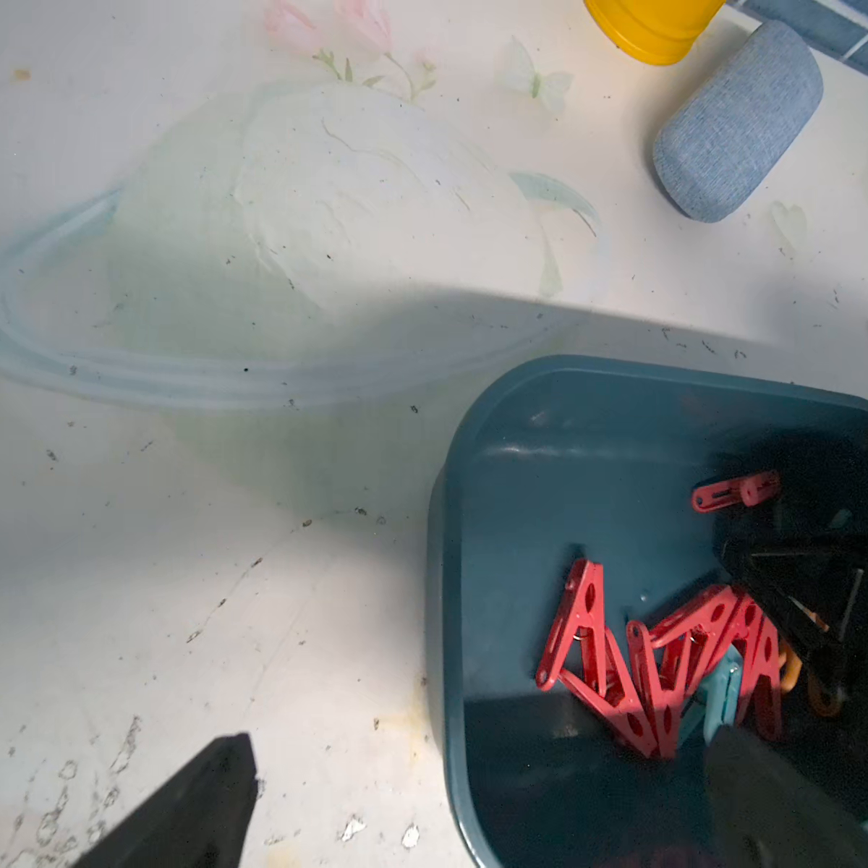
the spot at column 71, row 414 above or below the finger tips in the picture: above
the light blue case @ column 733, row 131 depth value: 26.9 cm
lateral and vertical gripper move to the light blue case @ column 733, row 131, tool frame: 14.0 cm to the right, 11.9 cm up
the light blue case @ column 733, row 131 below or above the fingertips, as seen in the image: above
